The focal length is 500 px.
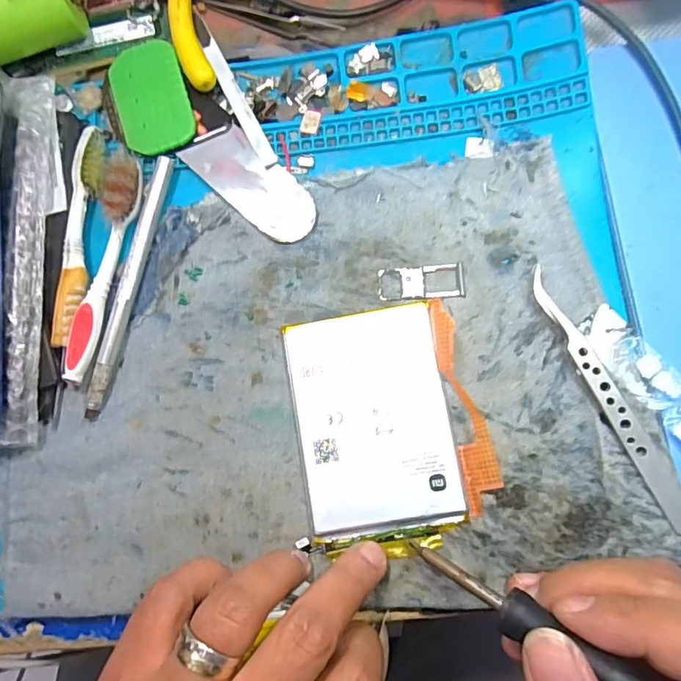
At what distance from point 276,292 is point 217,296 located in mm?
27

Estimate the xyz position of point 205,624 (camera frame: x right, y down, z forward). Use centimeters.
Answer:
(-4.4, 9.2, 16.2)

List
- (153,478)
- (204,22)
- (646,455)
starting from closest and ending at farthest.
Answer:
(646,455)
(153,478)
(204,22)

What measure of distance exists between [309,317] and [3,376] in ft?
0.438

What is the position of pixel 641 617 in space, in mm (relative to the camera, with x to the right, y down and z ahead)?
(90, 83, 151)

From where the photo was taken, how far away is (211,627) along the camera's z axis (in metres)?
0.161

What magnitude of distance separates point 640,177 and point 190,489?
24.2cm

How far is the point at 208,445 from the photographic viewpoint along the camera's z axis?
22.3 cm

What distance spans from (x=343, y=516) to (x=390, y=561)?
28mm

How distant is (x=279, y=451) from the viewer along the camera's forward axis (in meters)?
0.220

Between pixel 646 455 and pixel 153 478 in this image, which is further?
pixel 153 478

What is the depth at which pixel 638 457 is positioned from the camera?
0.652ft

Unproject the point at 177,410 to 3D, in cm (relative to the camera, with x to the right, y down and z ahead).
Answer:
(-7.4, 3.2, 22.7)

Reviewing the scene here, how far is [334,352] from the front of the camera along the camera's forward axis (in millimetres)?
222

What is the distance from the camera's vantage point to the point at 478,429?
0.205 m

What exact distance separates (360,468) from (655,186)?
179 millimetres

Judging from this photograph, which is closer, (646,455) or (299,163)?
(646,455)

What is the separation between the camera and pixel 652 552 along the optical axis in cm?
19.6

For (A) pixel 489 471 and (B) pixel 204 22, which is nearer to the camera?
(A) pixel 489 471

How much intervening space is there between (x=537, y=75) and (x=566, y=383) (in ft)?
0.463

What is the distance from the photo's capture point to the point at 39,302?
0.228 metres

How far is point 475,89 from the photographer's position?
0.776 ft

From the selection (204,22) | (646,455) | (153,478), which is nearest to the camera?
(646,455)
